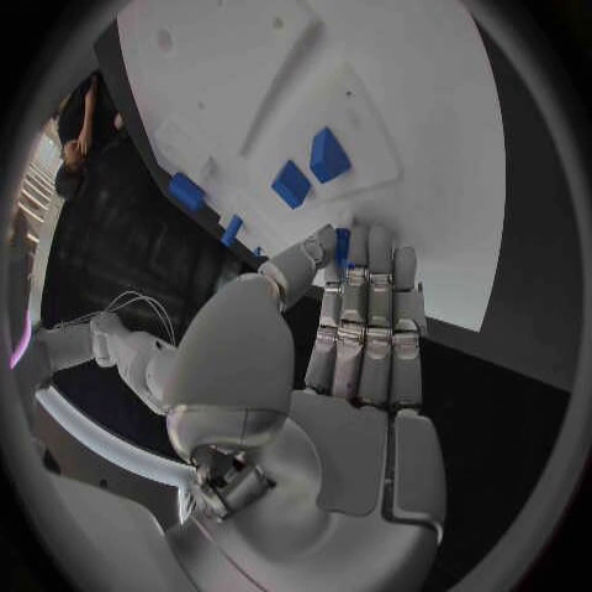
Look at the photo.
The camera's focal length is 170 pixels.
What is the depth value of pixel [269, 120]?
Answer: ~8.0 cm
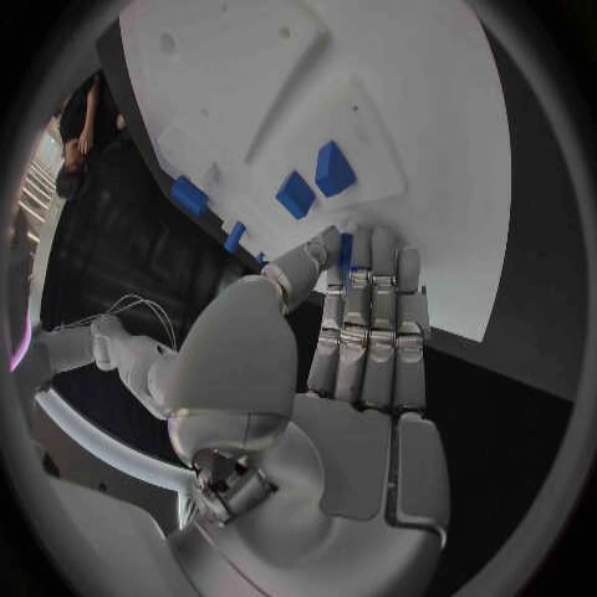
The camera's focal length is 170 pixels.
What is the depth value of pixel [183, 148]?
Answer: ~14.3 cm
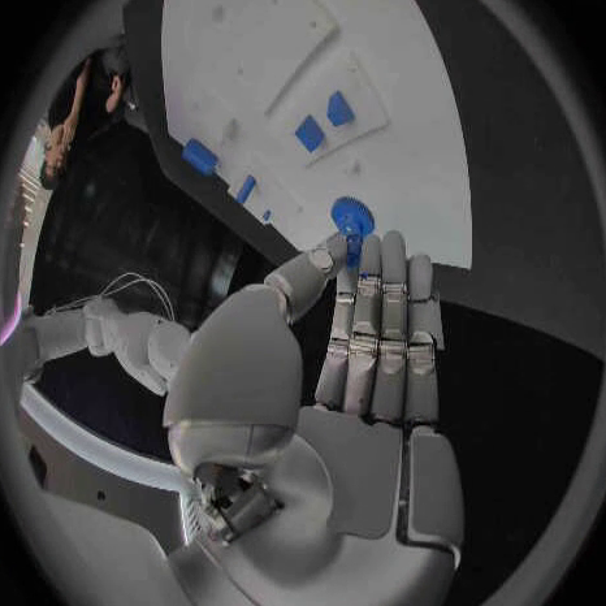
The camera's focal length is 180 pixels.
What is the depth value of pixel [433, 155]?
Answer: ~9.7 cm
